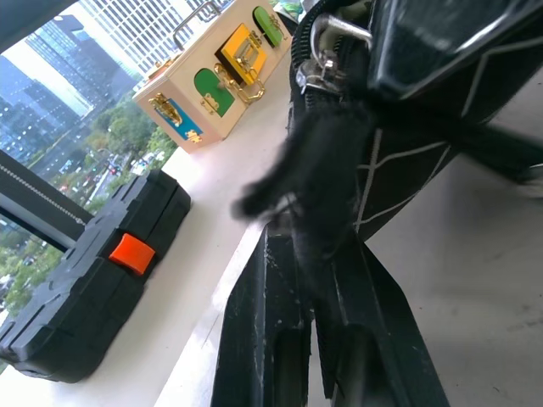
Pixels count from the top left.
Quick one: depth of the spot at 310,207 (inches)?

2.8in

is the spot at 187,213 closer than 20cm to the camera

no

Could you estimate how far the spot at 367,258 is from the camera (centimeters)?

7.3cm

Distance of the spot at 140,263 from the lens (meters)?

0.313m

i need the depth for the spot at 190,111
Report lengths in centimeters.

44.2cm

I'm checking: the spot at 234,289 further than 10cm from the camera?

no

